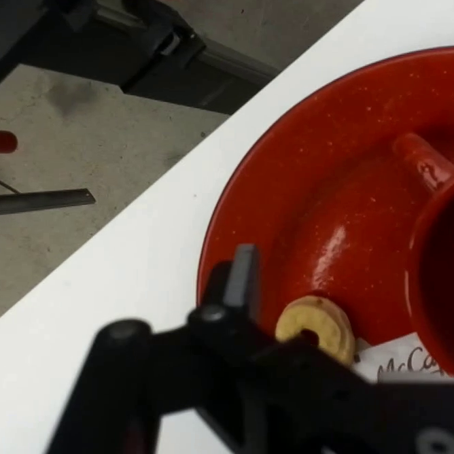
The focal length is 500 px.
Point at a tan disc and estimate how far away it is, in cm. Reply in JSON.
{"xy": [313, 313], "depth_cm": 27.3}
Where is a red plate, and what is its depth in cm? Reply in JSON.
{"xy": [322, 200], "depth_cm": 28.0}
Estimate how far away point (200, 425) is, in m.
0.317
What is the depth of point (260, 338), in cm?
10.6
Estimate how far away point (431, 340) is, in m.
0.215
